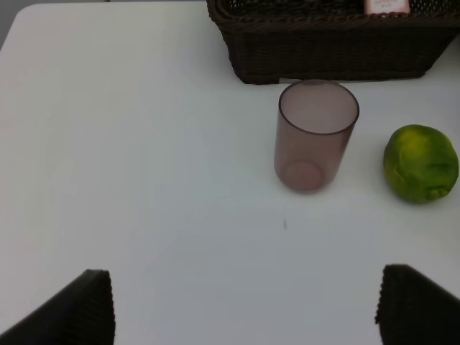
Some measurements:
<question>Lateral shift needed to align the end effector with the dark basket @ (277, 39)? Report lengths in centimeters.</question>
<answer>Right by 4.5 cm</answer>
<question>For this frame, decide whether the end effector is aligned with the mauve cup to within 4.9 cm. Reply YES or NO.</question>
<answer>NO</answer>
<question>How far should you strafe to line up with the green fruit? Report lengths in centimeters.</question>
<answer>Right by 16.8 cm</answer>
<question>Would the hand remain short of the mauve cup following a 22 cm forward move along its axis? Reply YES or NO.</question>
<answer>YES</answer>
<question>In this picture, how far from the camera is the green fruit? Report lengths in centimeters.</question>
<answer>39.9 cm</answer>
<question>After going 20 cm forward, am I still short of the dark basket? Reply YES or NO.</question>
<answer>YES</answer>
<question>up or down in the cam view to aim at the dark basket</question>
<answer>Up</answer>
